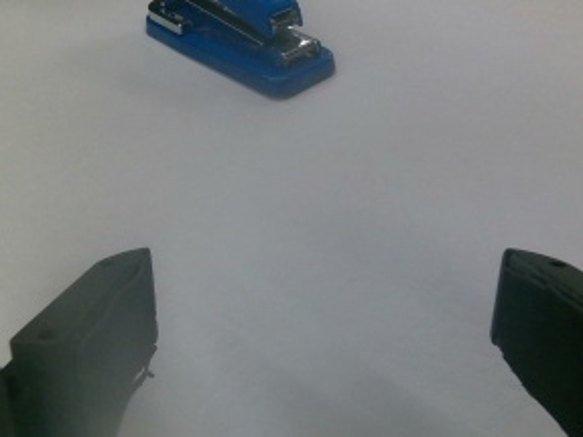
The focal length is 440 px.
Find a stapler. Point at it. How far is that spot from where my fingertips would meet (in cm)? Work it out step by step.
Where the fingertips would meet: pixel (318, 269), depth ≈ 11.2 cm
Stapler: pixel (246, 39), depth ≈ 24.3 cm
Forward = object depth - fingertip depth = 24.3 - 11.2 = 13.1 cm
Right of the fingertips ≈ -2.9 cm
Down from the fingertips ≈ -11.9 cm
Distance = √(forward² + right² + down²) = √(13.1² + (-2.9)² + (-11.9)²) = 17.9 cm
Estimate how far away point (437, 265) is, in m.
0.16
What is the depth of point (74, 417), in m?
0.07
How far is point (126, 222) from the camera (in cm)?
17.9
